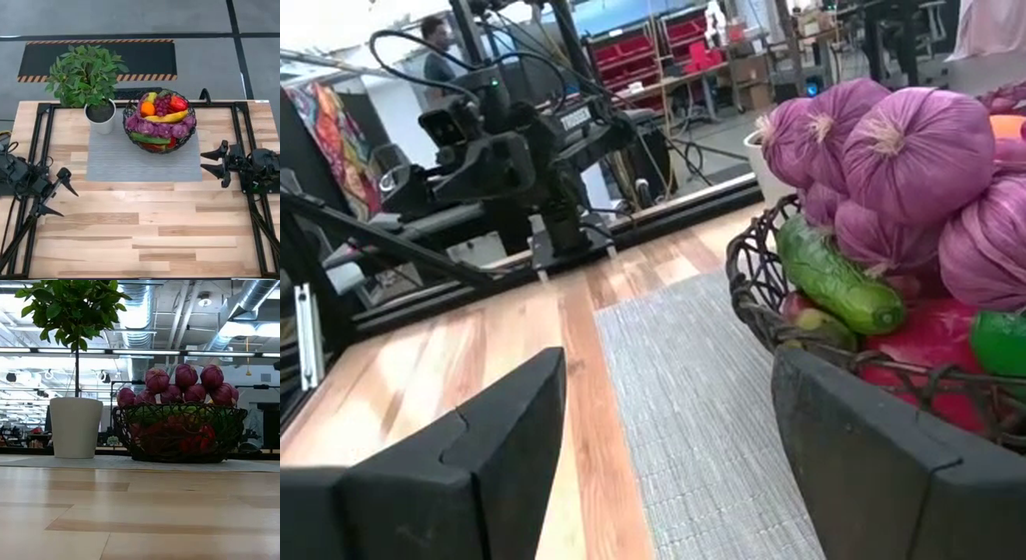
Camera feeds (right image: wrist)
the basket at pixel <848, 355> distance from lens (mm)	217
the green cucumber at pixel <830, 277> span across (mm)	28
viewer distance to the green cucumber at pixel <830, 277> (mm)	265
